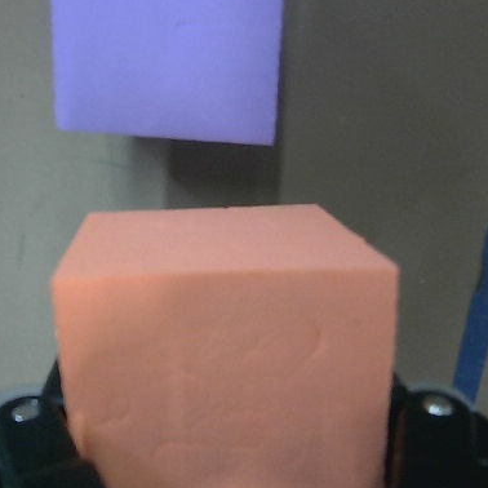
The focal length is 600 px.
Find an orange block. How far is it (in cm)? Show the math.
Pixel: (227, 333)
Endpoints: (60, 358), (393, 358)
Apparent size = 393 − 60 = 333 px
True size ≈ 6.0 cm
Distance = focal length × true size ÷ apparent size = 600 × 6.0 ÷ 333 = 10.8 cm
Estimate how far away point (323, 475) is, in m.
0.112
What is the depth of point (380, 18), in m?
0.208
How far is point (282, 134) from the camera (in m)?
0.222
